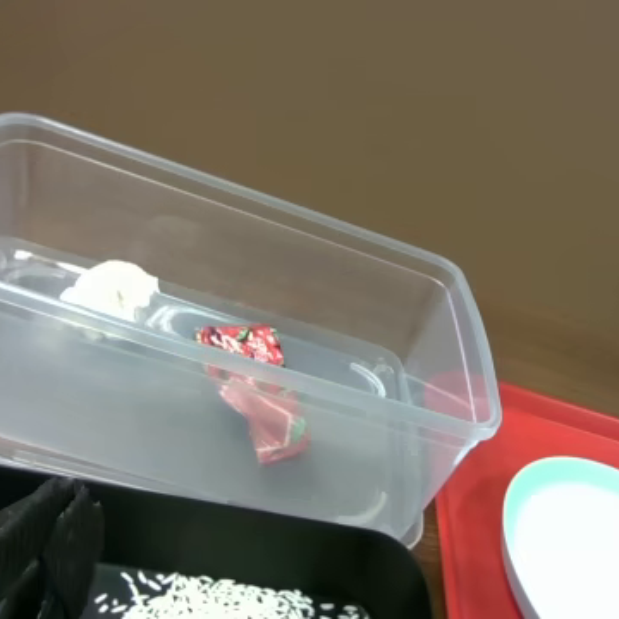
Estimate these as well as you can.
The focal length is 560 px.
is the red wrapper near x=260, y=401 left of the jaws
Answer:
yes
How much do the fingers need to go left or right to get in line with the red tray near x=547, y=429? (Unit: mm) No need to be exact.
Answer:
right: 145 millimetres
How far in front of the end effector tip, along its axis, is the red tray near x=547, y=429? (Unit: mm) No need to be exact.
Answer:
289 millimetres
how far forward along the approach axis is the red wrapper near x=260, y=401 relative to the finger tips
(Unit: mm) No need to be exact.
Answer:
126 millimetres
